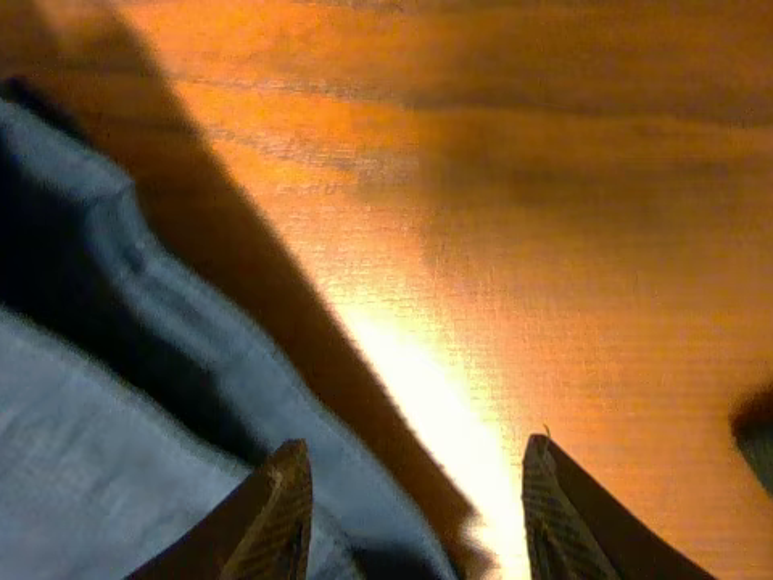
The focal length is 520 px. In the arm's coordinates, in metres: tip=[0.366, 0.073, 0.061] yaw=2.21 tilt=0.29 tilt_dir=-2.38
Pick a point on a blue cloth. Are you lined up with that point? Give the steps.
Blue cloth: at (34, 435)
Going straight down, the gripper lands at: (422, 367)
Gap right in the image: about -0.118 m
Gap up in the image: about -0.020 m
Image right, in the arm's axes = (cos(yaw), sin(yaw)) = (cos(2.21), sin(2.21)) = (-0.597, 0.803)
Image up, in the arm's axes = (-sin(yaw), cos(yaw)) = (-0.803, -0.597)
Move = gap right * image right + gap up * image up = -0.118 * (-0.597, 0.803) + (-0.020) * (-0.803, -0.597) = (0.087, -0.083) m
Goal = tip + move = (0.366, 0.073) + (0.087, -0.083) = (0.453, -0.010) m
Length of the move = sqrt(0.087^2 + (-0.083)^2) = 0.120 m
Lined up (within 0.02 m)? 0.120 >= 0.02, so no
